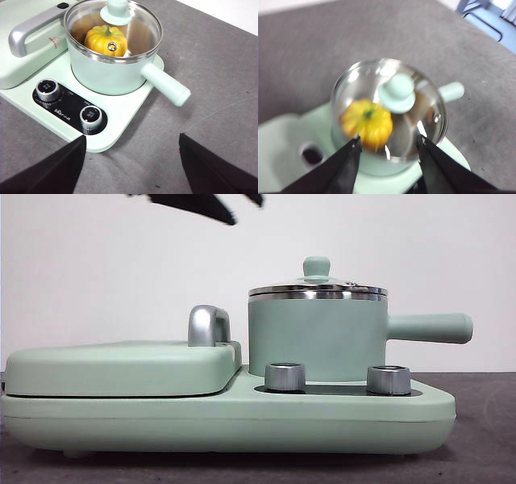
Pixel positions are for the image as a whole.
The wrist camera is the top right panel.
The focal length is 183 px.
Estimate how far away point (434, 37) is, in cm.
63.5
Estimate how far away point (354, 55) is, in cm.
48.7
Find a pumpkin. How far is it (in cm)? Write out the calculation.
Location: (367, 121)
Edge pixels: (346, 108), (388, 137)
Size in pixels = √((388 − 346)² + (137 − 108)²) = 51 px
Actual size ≈ 7.3 cm
Depth = focal length × actual size / size in pixels = 183 × 7.3 / 51 = 26.2 cm
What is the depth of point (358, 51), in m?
0.501
